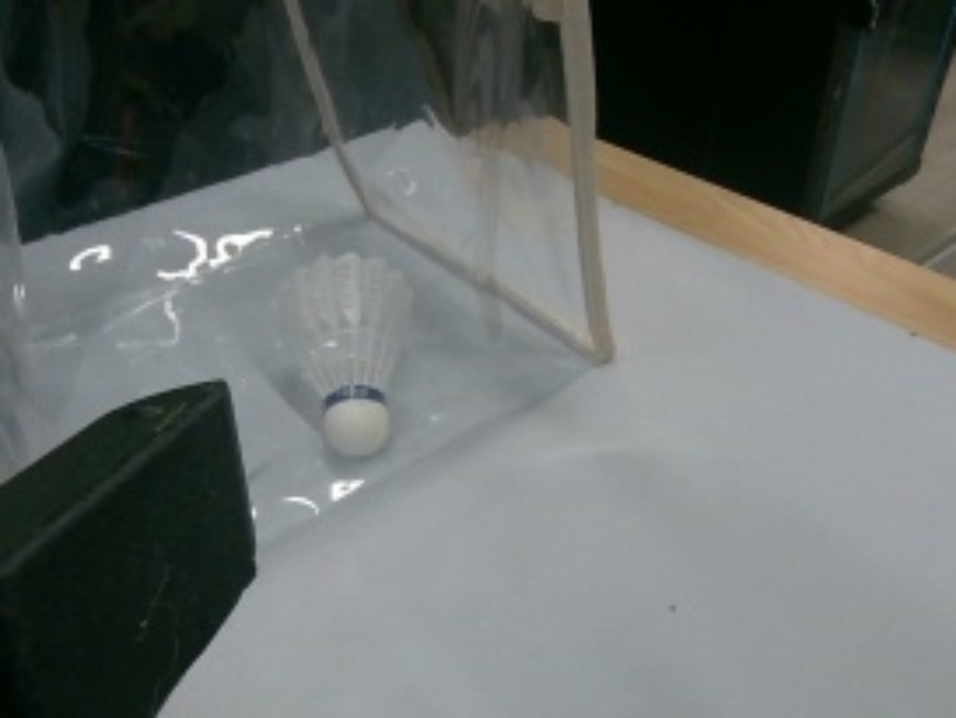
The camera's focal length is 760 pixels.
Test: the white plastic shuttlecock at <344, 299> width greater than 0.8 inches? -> yes
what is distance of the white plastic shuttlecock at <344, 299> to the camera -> 314 millimetres
